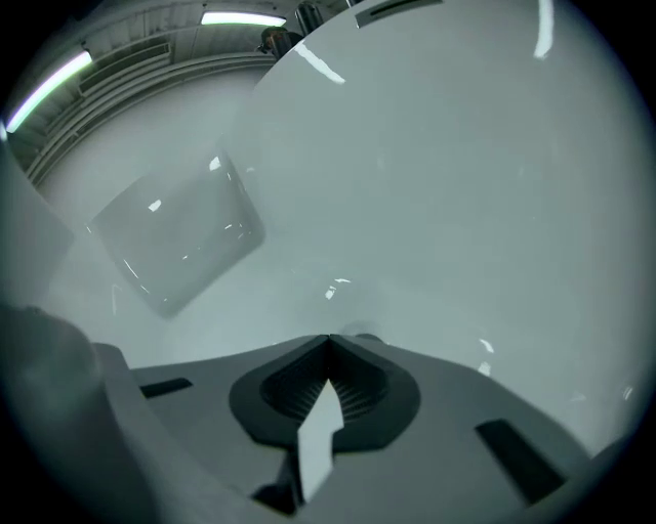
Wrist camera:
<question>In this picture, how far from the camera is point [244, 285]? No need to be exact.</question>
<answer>Looks like 42 cm.</answer>
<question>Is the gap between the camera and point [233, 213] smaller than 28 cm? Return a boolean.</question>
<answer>false</answer>
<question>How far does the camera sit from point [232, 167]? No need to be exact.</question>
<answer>Close to 43 cm.</answer>
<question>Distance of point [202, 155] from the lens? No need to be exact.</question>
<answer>Point [202, 155] sits about 40 cm away.</answer>
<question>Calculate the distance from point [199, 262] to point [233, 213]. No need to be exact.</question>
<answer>It comes to 21 cm.</answer>
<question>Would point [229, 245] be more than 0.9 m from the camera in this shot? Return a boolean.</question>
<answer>false</answer>
